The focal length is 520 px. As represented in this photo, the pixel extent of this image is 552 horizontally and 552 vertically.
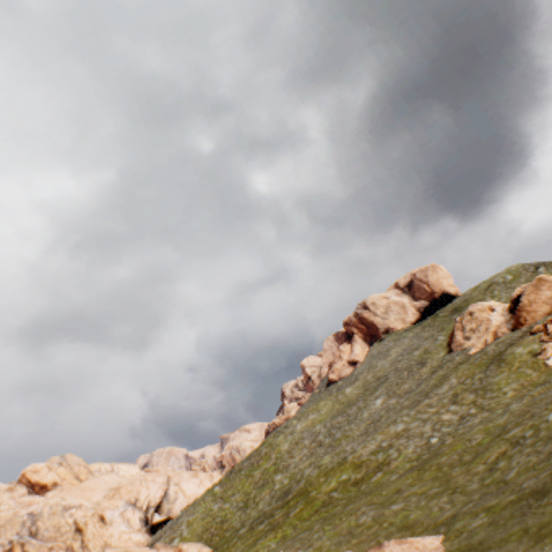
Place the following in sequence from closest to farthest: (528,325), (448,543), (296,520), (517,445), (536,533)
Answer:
1. (536,533)
2. (448,543)
3. (517,445)
4. (296,520)
5. (528,325)

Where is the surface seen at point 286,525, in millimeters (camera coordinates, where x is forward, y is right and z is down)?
(46426, 607, 21855)

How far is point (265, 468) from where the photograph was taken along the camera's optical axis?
263ft

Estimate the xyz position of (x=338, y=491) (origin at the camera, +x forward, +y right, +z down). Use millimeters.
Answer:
(48359, 5302, 19505)

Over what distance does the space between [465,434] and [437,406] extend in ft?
50.0

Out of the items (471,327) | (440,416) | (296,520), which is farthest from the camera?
(471,327)

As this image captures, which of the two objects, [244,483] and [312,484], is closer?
[312,484]

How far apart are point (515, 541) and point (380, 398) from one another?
2696 inches

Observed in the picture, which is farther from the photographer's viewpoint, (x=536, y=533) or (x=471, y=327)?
(x=471, y=327)

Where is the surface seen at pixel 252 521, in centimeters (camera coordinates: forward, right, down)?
(6060, -310, 2835)

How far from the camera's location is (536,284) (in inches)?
2734

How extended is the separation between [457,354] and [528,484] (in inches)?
2391

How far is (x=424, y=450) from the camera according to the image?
153ft

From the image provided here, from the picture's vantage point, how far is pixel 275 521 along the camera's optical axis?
50144 millimetres

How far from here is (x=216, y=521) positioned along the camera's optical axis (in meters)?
70.6

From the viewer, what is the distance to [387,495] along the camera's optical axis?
1308 inches

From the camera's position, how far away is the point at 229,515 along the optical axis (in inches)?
2809

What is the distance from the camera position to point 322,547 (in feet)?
97.9

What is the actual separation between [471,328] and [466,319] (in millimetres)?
2254

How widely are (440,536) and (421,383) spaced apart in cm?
5589

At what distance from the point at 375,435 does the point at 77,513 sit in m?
45.3

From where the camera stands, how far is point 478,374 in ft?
196

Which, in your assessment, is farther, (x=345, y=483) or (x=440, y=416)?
(x=440, y=416)
